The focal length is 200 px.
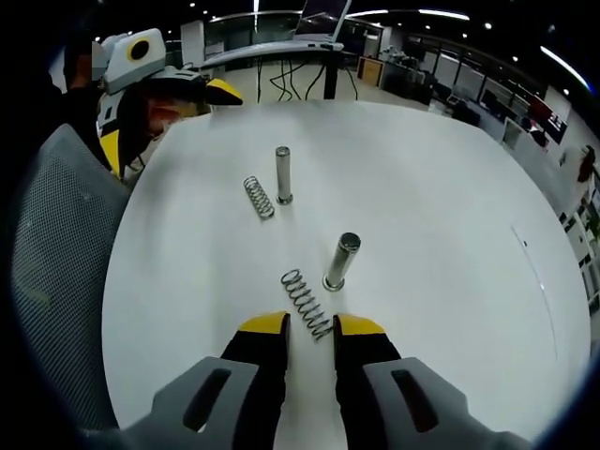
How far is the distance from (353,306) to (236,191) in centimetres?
16.3

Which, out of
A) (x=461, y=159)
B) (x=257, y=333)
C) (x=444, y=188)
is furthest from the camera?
(x=461, y=159)

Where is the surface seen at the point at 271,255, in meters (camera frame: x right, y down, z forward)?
(-0.030, 0.021, 0.161)

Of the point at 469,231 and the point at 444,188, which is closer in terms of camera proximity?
the point at 469,231

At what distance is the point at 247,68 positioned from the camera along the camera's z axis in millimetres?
3779

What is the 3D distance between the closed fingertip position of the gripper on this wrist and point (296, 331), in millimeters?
15

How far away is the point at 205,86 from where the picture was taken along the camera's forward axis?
0.490 feet

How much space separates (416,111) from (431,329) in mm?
622

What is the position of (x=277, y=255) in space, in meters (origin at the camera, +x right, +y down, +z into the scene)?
(-0.024, 0.021, 0.161)

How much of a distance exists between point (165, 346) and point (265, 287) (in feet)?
0.328

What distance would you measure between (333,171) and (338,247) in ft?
0.492

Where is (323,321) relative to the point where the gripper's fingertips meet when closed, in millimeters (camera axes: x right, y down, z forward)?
(8, 3, 5)

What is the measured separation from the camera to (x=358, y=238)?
0.343ft

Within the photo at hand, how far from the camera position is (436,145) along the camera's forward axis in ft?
1.064

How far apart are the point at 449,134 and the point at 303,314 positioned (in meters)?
0.573

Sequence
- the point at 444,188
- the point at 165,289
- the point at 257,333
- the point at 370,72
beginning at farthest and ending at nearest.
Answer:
the point at 370,72, the point at 444,188, the point at 165,289, the point at 257,333

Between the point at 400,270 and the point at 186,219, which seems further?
the point at 186,219

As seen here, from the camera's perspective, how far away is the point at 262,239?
169 mm

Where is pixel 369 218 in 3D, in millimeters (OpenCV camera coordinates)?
(62, -10, 190)

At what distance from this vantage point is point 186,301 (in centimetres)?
13.0

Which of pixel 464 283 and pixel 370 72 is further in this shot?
pixel 370 72

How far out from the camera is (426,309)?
0.135 metres

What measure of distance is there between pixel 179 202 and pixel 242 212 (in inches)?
3.33

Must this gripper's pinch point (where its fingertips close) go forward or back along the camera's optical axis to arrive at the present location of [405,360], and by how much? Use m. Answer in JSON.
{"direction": "back", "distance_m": 0.072}

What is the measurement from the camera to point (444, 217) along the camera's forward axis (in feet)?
0.656

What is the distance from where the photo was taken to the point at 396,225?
0.187m

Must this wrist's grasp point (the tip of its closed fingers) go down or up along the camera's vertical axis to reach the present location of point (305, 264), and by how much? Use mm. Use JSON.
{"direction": "up", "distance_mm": 33}
